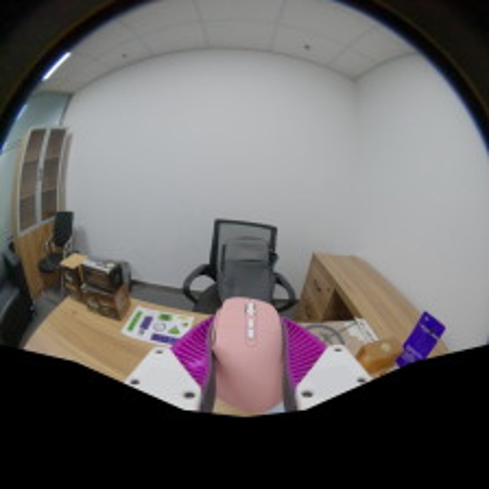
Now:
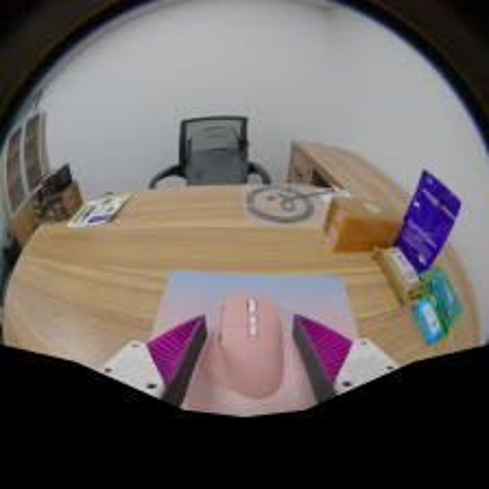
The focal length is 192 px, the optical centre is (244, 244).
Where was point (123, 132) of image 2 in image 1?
[149, 206]
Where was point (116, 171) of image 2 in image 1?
[136, 243]
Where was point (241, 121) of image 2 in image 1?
[270, 230]
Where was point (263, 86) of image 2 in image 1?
[289, 189]
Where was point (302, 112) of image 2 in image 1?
[320, 218]
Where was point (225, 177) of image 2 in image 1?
[255, 289]
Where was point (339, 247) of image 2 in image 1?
hidden
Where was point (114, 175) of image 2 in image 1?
[133, 246]
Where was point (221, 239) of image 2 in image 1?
hidden
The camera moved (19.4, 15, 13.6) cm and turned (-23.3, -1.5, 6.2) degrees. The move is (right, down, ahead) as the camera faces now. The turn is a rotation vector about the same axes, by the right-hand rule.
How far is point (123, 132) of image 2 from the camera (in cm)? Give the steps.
Same point in image 1: (149, 206)
Lens distortion: too large to triangulate
Depth ~ 122.2 cm
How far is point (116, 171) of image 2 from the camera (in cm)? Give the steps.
Same point in image 1: (136, 243)
Lens distortion: too large to triangulate
Depth ~ 146.6 cm
